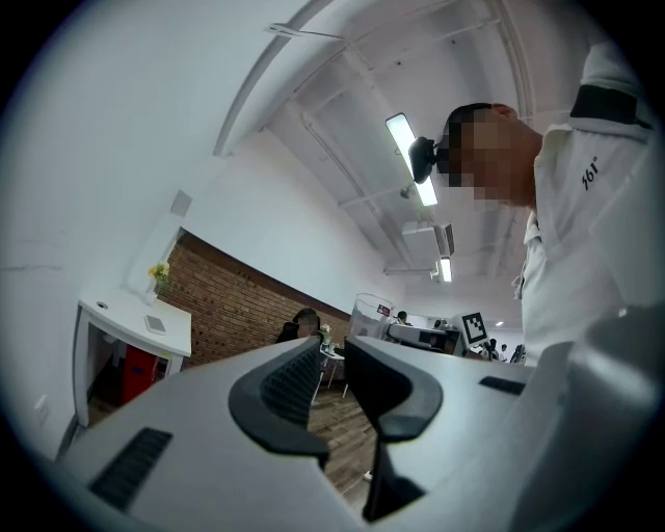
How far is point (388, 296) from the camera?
3962mm

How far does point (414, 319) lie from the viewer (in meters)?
4.315

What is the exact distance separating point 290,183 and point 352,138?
3.281ft

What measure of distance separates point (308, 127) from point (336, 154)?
19.79 inches

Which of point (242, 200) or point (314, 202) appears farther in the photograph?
point (314, 202)

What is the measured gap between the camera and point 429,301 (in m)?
4.160

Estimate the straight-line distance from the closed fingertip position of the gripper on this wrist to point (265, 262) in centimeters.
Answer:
174.0

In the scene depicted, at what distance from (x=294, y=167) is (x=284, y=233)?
97.4 cm

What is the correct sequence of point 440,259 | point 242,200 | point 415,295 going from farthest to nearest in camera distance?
1. point 415,295
2. point 440,259
3. point 242,200

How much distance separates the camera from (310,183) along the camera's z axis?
2.149 meters

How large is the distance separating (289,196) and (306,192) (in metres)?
0.306

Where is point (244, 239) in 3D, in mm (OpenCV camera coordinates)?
(-897, -271, 1514)

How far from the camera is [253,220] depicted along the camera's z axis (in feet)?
5.166

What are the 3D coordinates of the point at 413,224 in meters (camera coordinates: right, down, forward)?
(1.296, -0.634, 2.252)

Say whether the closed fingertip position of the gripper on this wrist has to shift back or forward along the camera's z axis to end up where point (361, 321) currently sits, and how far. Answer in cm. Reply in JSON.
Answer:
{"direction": "forward", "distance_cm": 15.2}

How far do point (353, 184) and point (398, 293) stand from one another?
360.4 centimetres

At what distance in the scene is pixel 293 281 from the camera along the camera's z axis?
6.373 feet

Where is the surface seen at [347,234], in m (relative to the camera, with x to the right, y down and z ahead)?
(0.307, -0.554, 2.754)

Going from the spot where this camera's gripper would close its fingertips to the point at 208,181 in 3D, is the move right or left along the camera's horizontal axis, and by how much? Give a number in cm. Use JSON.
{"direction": "left", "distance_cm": 107.5}

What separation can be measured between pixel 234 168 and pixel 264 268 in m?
1.157

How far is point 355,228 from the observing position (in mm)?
2943

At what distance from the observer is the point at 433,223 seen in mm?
2009

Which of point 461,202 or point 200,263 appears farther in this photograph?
point 461,202

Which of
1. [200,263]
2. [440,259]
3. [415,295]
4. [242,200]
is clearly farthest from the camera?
[415,295]

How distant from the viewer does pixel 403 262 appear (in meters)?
3.644

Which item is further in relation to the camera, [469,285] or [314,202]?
[469,285]

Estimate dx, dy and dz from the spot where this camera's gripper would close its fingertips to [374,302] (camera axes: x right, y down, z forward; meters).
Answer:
(0.070, 0.013, 0.157)
